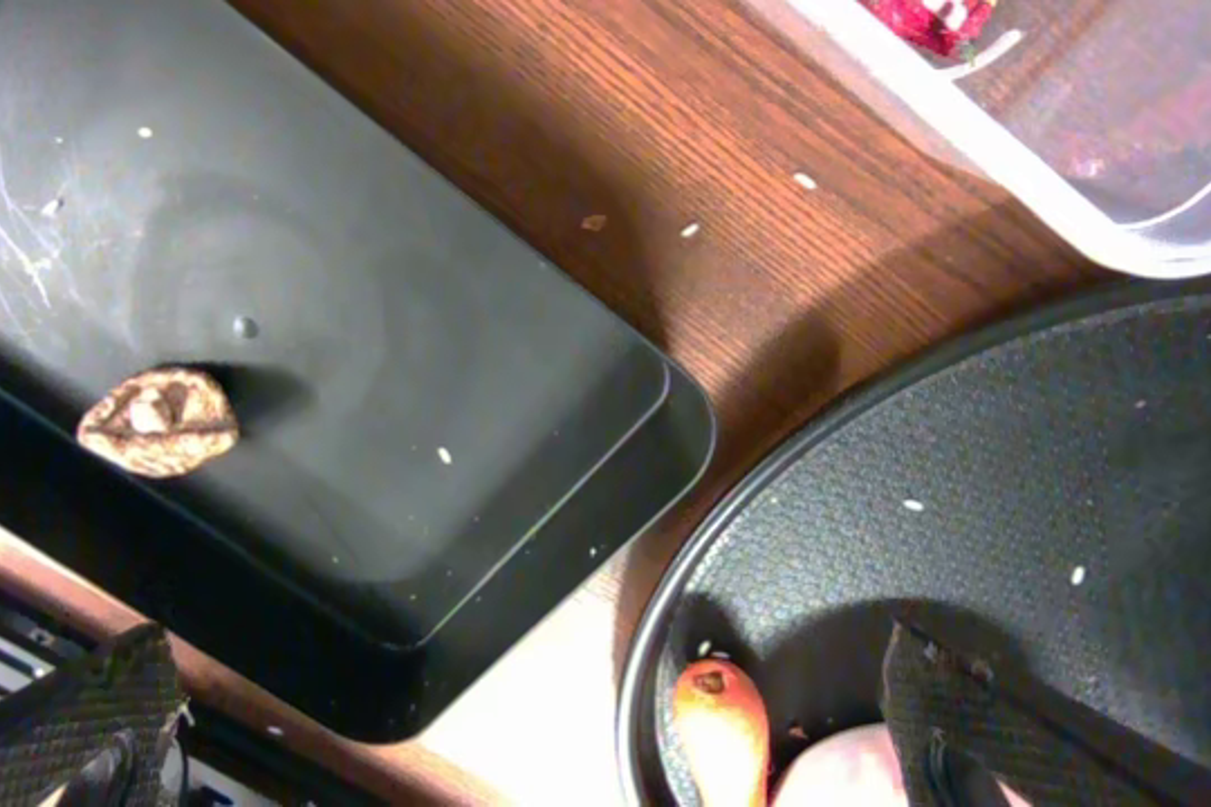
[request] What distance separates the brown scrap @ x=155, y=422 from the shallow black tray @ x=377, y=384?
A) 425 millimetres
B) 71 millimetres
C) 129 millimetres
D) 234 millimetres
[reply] B)
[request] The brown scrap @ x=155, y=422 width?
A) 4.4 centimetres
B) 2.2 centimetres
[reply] A)
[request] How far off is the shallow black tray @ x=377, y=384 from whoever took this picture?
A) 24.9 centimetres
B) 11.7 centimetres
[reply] A)
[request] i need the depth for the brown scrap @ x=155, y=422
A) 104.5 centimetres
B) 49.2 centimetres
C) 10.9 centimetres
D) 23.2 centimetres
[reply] D)
